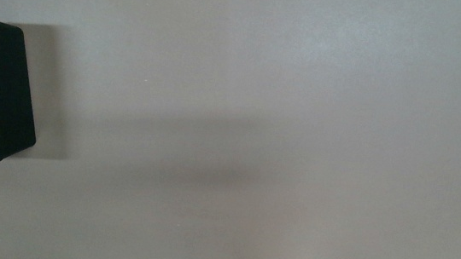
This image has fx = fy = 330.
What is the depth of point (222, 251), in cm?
67.6
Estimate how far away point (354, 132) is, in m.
0.600
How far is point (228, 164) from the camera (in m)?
0.631
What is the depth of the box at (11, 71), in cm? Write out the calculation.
True span ≈ 23.0 cm
Endpoints: (11, 25), (11, 155)
Apparent span = 155 - 25 = 130 px
Distance from the camera = focal length × true span / apparent span = 330 × 23.0 / 130 = 58.4 cm
